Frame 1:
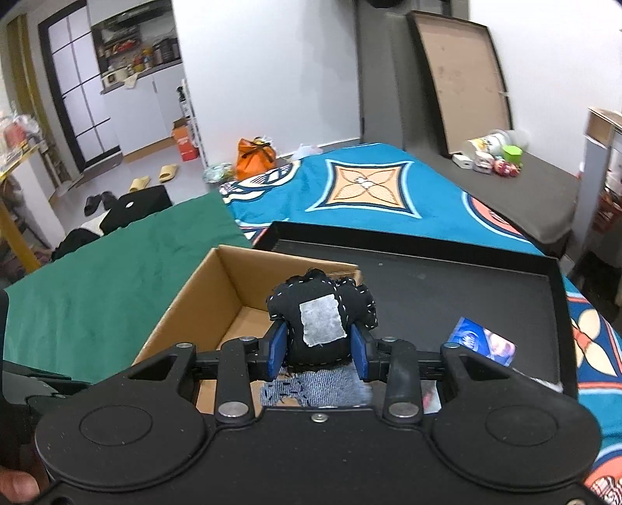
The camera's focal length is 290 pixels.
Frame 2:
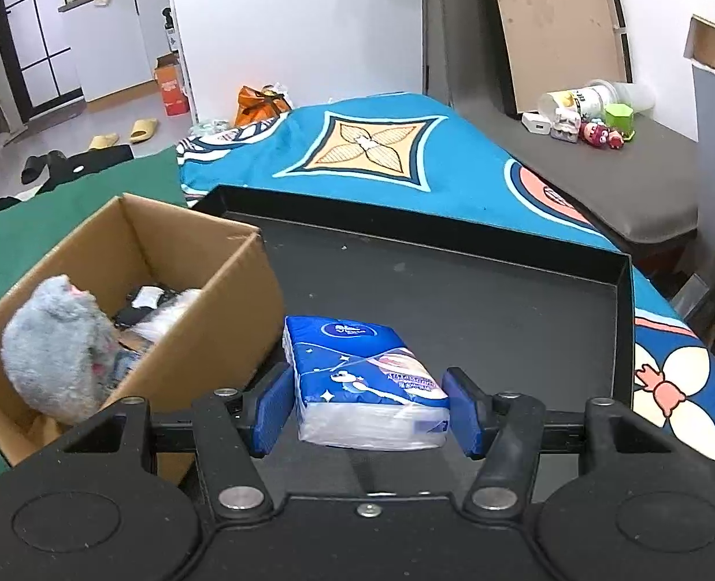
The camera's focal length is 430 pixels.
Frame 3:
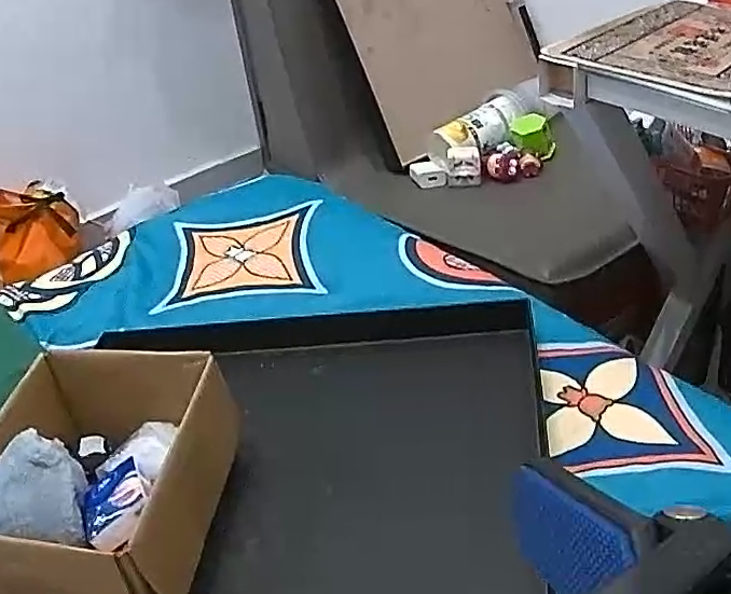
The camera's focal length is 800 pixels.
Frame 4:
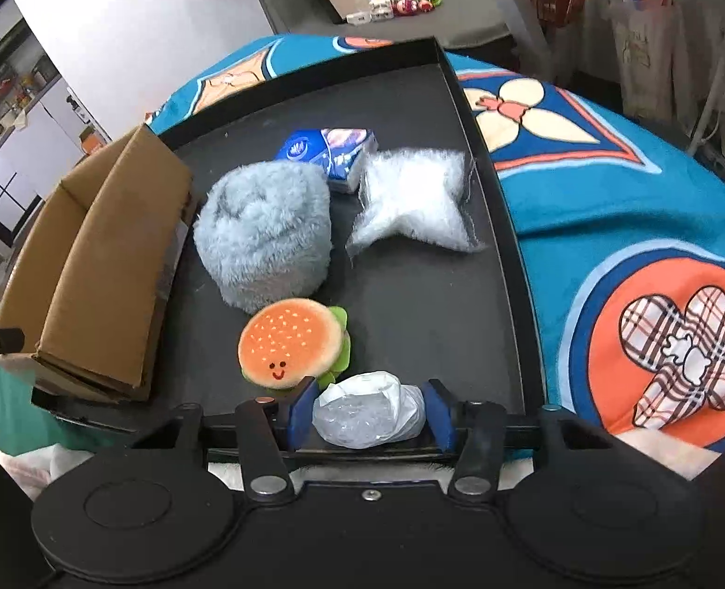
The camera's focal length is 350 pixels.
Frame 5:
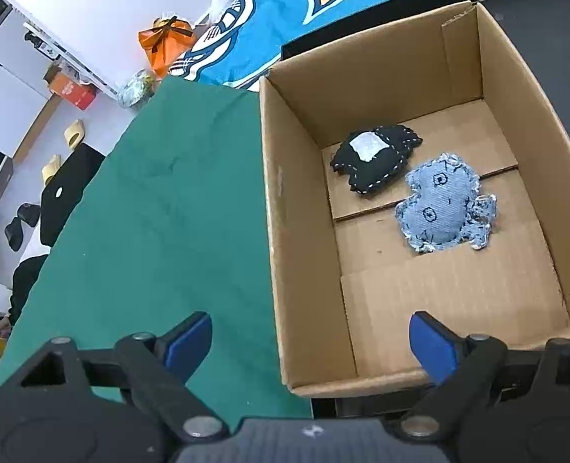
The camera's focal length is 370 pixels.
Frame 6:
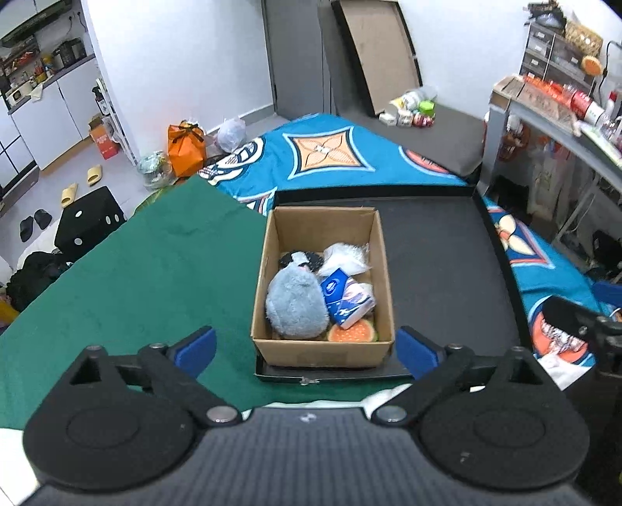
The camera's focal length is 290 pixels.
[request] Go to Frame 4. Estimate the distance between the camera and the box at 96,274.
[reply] 16.0 cm
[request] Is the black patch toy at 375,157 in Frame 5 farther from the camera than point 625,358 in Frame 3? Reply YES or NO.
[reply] NO
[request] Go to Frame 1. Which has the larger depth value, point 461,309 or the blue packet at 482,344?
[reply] point 461,309
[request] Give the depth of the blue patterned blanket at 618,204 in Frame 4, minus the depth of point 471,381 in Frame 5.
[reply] 9.1 cm
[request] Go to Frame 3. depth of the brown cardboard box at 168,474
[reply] 45.5 cm
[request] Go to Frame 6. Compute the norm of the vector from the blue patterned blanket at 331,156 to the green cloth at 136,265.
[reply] 44.8 cm
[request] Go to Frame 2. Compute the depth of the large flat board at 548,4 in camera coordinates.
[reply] 56.8 cm
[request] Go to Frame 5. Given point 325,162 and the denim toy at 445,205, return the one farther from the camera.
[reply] point 325,162
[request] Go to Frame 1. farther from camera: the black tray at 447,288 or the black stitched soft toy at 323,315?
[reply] the black tray
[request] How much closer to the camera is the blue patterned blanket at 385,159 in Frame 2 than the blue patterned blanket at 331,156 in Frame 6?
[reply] 12.6 cm
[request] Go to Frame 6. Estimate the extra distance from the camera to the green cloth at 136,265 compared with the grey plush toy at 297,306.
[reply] 15.7 cm
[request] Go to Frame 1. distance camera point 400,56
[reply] 52.8 cm
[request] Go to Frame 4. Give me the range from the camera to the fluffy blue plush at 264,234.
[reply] 15.3 cm
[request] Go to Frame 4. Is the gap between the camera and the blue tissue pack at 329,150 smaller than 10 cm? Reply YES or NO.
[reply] NO
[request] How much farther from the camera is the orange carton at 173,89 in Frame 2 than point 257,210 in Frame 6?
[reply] 117.2 cm
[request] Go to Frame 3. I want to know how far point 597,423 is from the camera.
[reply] 56.3 cm
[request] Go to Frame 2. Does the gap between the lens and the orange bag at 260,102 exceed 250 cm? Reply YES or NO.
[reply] NO
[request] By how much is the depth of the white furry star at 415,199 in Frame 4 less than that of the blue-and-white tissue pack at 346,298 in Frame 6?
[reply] 15.2 cm
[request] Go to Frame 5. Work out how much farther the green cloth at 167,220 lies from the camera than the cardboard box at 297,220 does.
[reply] 16.5 cm
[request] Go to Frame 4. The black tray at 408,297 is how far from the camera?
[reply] 17.7 cm
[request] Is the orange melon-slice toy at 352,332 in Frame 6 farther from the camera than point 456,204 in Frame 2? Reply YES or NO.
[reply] NO
